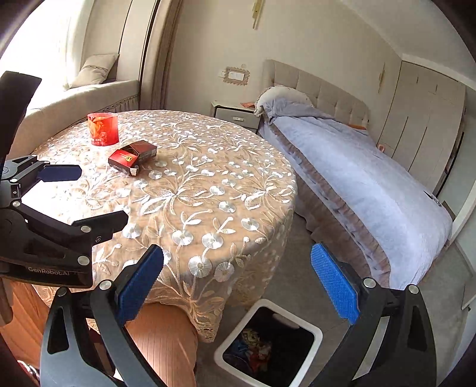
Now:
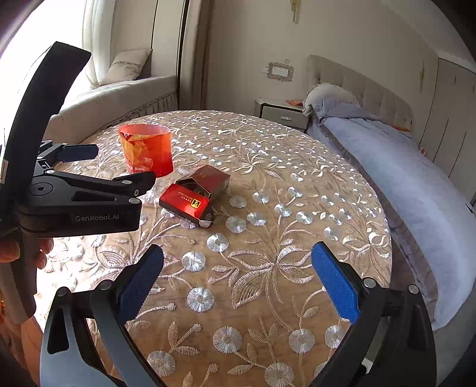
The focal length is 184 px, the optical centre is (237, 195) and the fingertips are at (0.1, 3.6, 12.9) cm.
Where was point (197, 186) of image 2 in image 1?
[132, 150]
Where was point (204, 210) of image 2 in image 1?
[134, 162]
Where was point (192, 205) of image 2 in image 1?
[126, 160]
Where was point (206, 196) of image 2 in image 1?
[136, 155]
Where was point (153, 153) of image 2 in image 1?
[107, 129]
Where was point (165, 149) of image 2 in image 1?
[114, 127]
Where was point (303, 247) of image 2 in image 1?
[200, 188]
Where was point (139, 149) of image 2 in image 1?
[98, 127]
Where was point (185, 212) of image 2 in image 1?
[121, 163]
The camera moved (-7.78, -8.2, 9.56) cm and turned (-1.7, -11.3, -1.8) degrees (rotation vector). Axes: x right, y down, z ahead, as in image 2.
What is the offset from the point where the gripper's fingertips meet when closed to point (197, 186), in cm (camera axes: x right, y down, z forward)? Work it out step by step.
Match in image 1: (132, 150)
Lens distortion: too large to triangulate
Depth by eye ≈ 20.9 cm
Right of the camera = (x - centre x) · depth / focal length = (197 - 237) · 20.9 / 184 = -4.5 cm
Down from the camera = (y - centre y) · depth / focal length = (186 - 195) · 20.9 / 184 = -1.0 cm
Offset = (right, down, depth) - fingertips = (-4.5, -1.0, 20.9) - (0.1, 3.6, 12.9) = (-4.6, -4.6, 8.0) cm
Between the fingers? no
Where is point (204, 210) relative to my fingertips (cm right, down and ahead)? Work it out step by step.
Match in image 1: (134, 162)
Lens distortion: too large to triangulate
Depth by eye ≈ 19.3 cm
Right of the camera = (x - centre x) · depth / focal length = (204 - 237) · 19.3 / 184 = -3.5 cm
Down from the camera = (y - centre y) · depth / focal length = (210 - 195) · 19.3 / 184 = 1.6 cm
Offset = (right, down, depth) - fingertips = (-3.5, 1.6, 19.3) - (0.1, 3.6, 12.9) = (-3.6, -2.0, 6.4) cm
Between the fingers? no
